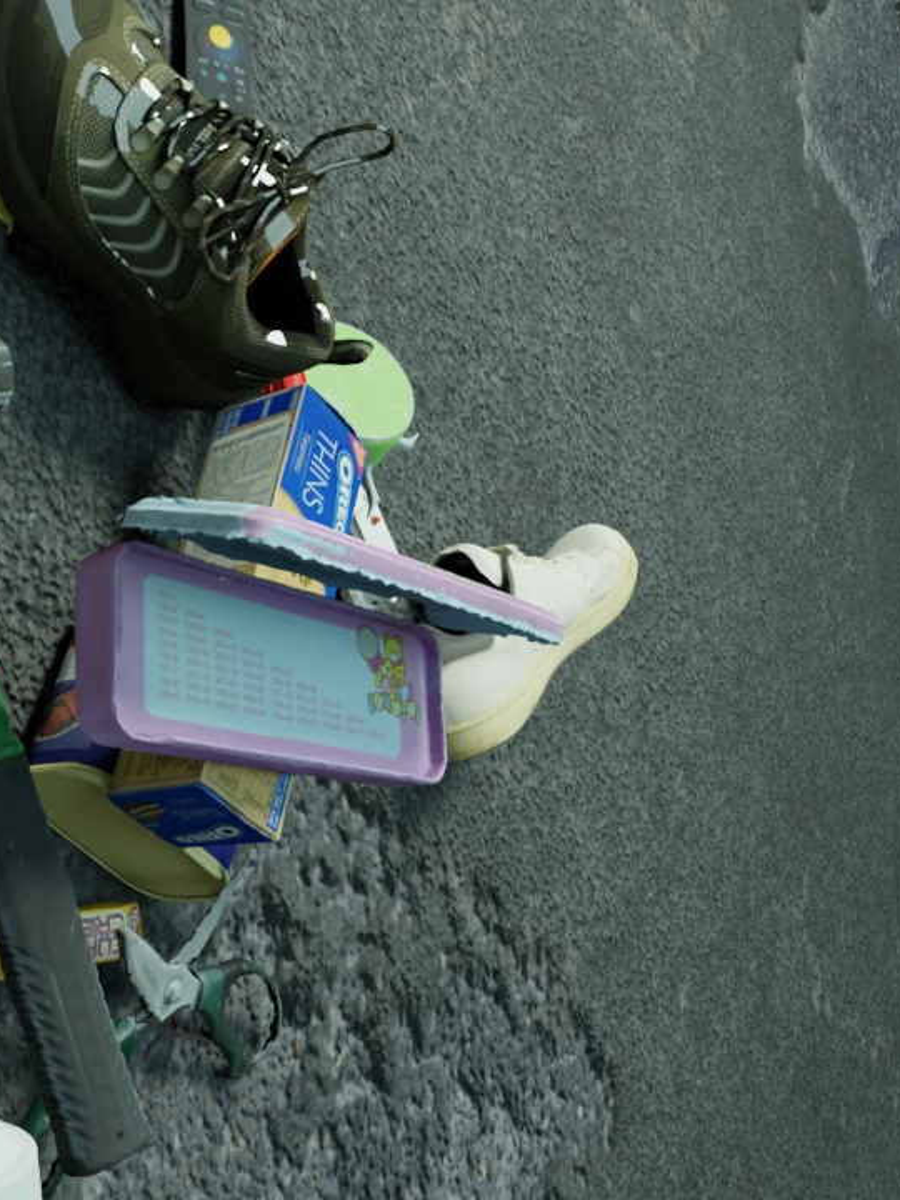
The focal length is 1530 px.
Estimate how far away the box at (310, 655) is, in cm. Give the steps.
Edges: (78, 566), (561, 637)
True size ~ 18.7 cm
Apparent size = sqrt((561 - 78)**2 + (637 - 566)**2) = 488 px
Distance = focal length * true size / apparent size = 1530 * 18.7 / 488 = 58.6 cm
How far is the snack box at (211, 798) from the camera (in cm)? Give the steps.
Edges: (311, 386), (178, 846)
True size ~ 20.8 cm
Apparent size = sqrt((311 - 178)**2 + (846 - 386)**2) = 479 px
Distance = focal length * true size / apparent size = 1530 * 20.8 / 479 = 66.4 cm
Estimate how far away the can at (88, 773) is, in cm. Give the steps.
Edges: (46, 691), (212, 899)
True size ~ 11.9 cm
Apparent size = sqrt((212 - 46)**2 + (899 - 691)**2) = 266 px
Distance = focal length * true size / apparent size = 1530 * 11.9 / 266 = 68.4 cm
